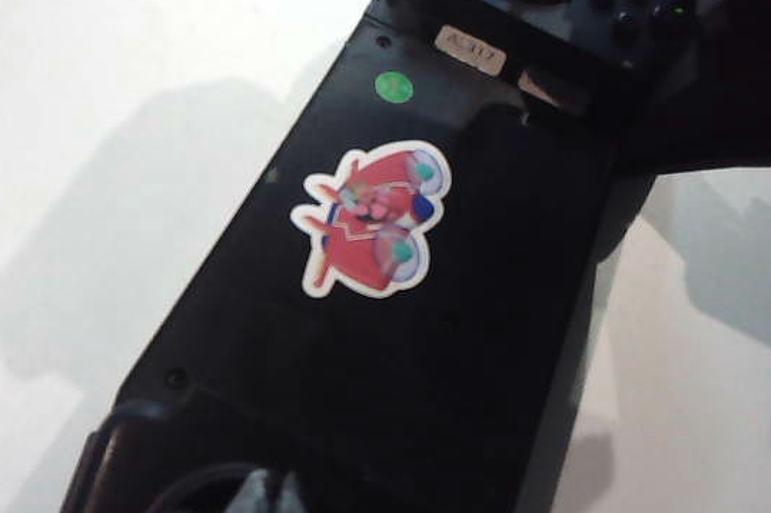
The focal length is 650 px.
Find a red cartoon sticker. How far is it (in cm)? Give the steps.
Position in the image: (366, 220)
Endpoints: (306, 234), (442, 211)
Apparent size = √((442 - 306)² + (234 - 211)²) = 138 px
True size ≈ 3.3 cm
Depth = focal length · true size / apparent size = 650 · 3.3 / 138 = 15.5 cm
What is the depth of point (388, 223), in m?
0.147
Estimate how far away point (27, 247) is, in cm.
15.3
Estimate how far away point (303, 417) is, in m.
0.121
